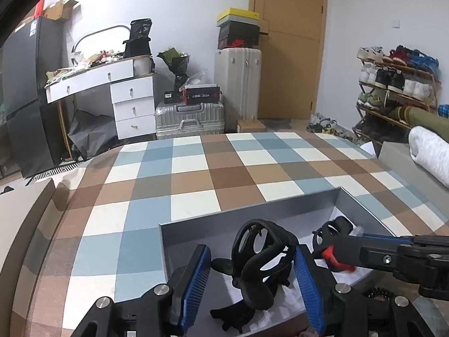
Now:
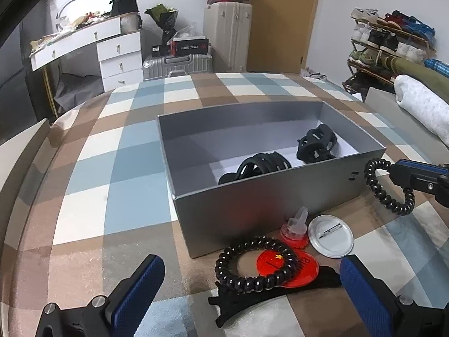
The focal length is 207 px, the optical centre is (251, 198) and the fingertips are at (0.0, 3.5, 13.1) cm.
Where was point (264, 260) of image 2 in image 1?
out of view
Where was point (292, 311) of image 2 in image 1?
out of view
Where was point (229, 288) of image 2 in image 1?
out of view
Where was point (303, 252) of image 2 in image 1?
out of view
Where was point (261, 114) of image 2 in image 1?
[273, 211]
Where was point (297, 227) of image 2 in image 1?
out of view
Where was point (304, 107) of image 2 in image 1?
[319, 196]
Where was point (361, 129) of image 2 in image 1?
[376, 212]
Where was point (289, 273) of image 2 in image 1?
out of view
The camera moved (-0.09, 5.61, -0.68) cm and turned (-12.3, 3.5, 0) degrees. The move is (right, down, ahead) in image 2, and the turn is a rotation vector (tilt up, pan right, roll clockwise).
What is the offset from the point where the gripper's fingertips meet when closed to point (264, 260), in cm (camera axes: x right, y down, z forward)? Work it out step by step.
Match in image 1: out of view, so can't triangulate
Estimated depth ~ 13.9 cm
Right of the camera = (x - centre x) * depth / focal length = (264 - 251) * 13.9 / 207 = 0.9 cm
Down from the camera = (y - centre y) * depth / focal length = (260 - 198) * 13.9 / 207 = 4.2 cm
From the fingertips = (right, down, depth) - fingertips = (0.9, 4.2, 13.9) - (0.0, 3.5, 13.1) = (0.9, 0.7, 0.8) cm
Between the fingers? maybe
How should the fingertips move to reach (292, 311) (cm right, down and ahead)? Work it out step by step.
Match in image 1: out of view, so can't triangulate
Estimated depth ~ 12.3 cm
Right of the camera ~ 2.7 cm
Down from the camera ~ 7.6 cm
From the fingertips = (right, down, depth) - fingertips = (2.7, 7.6, 12.3) - (0.0, 3.5, 13.1) = (2.7, 4.1, -0.8) cm
Between the fingers? no
